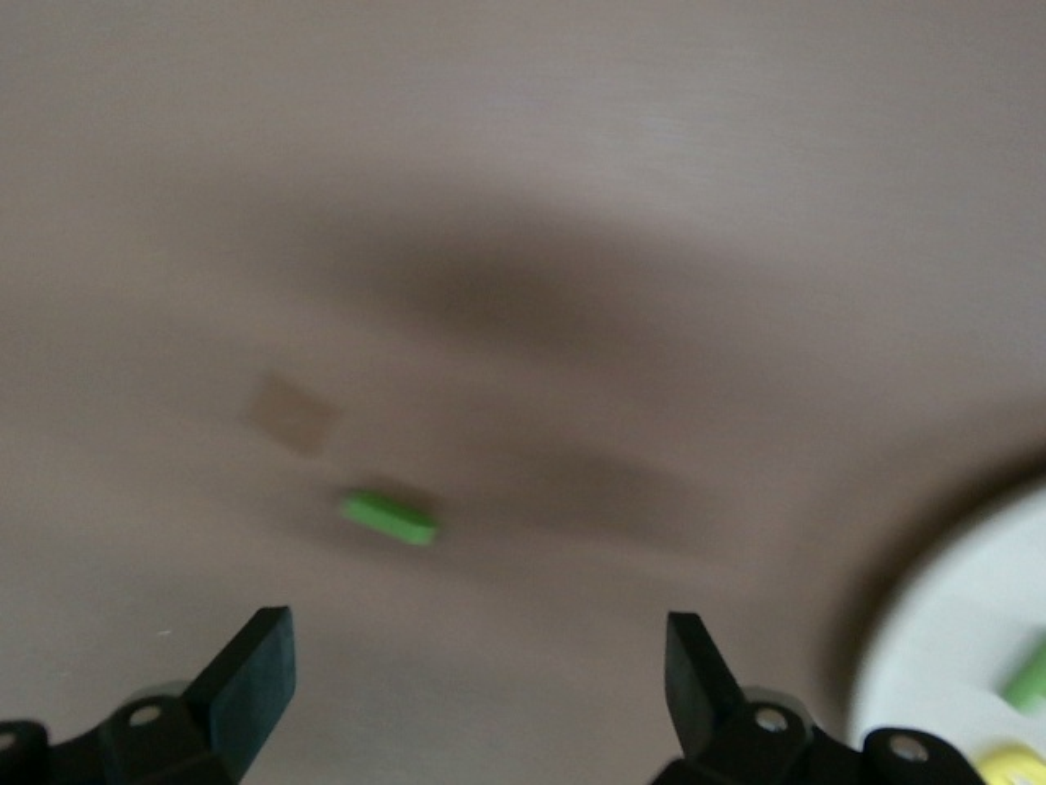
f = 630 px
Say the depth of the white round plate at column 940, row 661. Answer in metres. 0.226 m
